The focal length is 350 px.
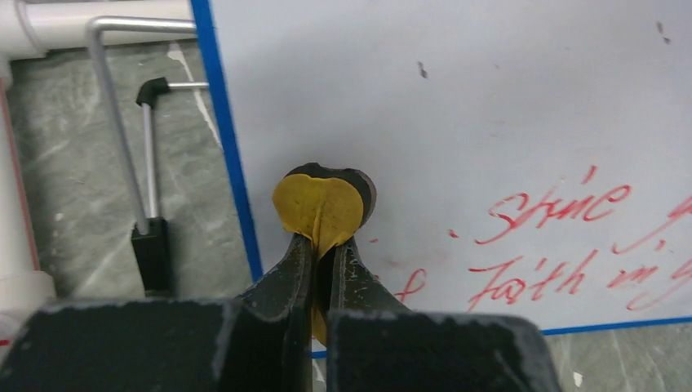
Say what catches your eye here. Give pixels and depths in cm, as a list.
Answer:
- bent metal rod (121, 140): 15.0 cm
- whiteboard (490, 98): 13.1 cm
- red writing (560, 210): 16.5 cm

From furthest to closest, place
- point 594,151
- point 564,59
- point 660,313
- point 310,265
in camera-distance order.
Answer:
point 660,313 > point 594,151 > point 564,59 > point 310,265

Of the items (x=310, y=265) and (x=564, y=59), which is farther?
(x=564, y=59)

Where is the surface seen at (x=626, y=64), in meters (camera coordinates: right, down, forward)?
(0.102, -0.048, 0.126)

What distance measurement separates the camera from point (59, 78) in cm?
22.7

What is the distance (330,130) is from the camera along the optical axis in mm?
135

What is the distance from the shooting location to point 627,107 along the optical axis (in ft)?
0.445

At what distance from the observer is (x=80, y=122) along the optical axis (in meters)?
0.223

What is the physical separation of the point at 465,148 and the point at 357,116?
4.7cm

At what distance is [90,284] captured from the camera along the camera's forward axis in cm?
19.7

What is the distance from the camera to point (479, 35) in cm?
11.8

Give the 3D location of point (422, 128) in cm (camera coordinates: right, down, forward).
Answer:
(3.0, -2.7, 13.6)

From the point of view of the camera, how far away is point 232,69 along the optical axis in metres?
0.119

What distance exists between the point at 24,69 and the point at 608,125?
1.071ft

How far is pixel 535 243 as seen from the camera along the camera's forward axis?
17.6 cm

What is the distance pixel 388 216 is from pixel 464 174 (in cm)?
3.7

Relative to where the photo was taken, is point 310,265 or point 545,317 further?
point 545,317

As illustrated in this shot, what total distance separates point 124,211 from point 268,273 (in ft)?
0.542
